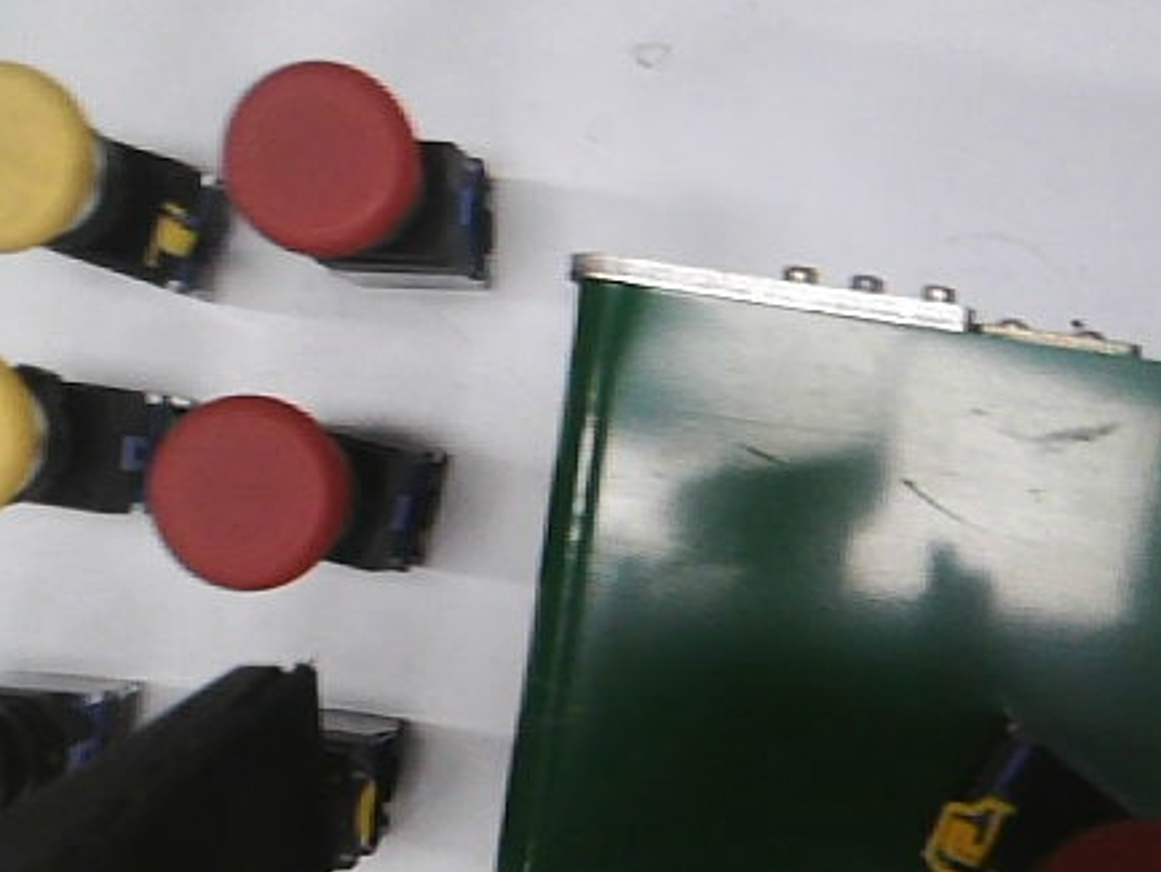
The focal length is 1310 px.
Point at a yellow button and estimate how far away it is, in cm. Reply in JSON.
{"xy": [4, 143], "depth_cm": 25.5}
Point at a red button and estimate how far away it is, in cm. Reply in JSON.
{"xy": [325, 156], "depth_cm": 25.4}
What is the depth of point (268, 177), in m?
0.254
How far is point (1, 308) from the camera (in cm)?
32.7
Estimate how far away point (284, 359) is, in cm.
32.5
